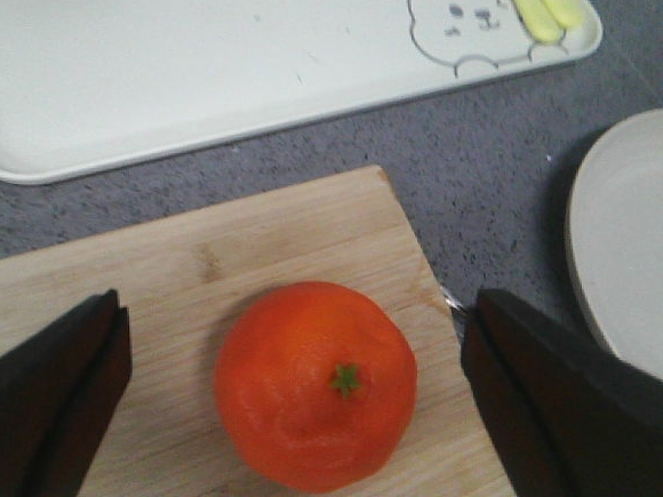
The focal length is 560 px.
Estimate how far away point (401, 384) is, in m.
0.181
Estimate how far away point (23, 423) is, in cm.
7.5
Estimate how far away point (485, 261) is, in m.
0.289
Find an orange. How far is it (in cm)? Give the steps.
Pixel: (313, 383)
Edges: (224, 340), (405, 431)
Size in pixels = √((405 − 224)² + (431 − 340)²) = 203 px
Actual size ≈ 6.7 cm
Distance = focal length × actual size ÷ size in pixels = 560 × 6.7 ÷ 203 = 18.5 cm
